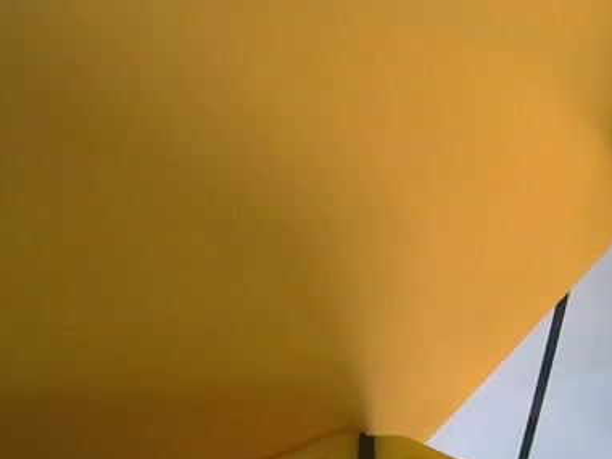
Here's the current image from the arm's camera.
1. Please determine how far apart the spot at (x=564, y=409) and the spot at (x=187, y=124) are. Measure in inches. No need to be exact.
4 inches
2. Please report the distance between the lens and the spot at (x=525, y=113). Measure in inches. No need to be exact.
4 inches
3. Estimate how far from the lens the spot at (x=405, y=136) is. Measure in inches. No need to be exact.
3 inches
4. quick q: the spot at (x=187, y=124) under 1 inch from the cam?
No
